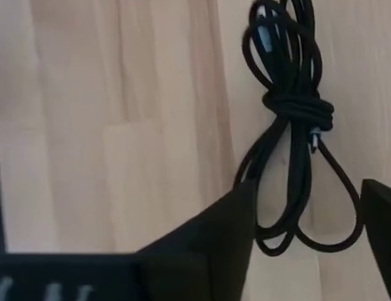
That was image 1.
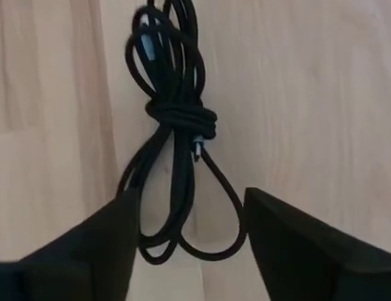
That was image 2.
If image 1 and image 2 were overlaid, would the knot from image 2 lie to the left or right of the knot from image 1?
left
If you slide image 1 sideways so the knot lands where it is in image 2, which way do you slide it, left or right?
left
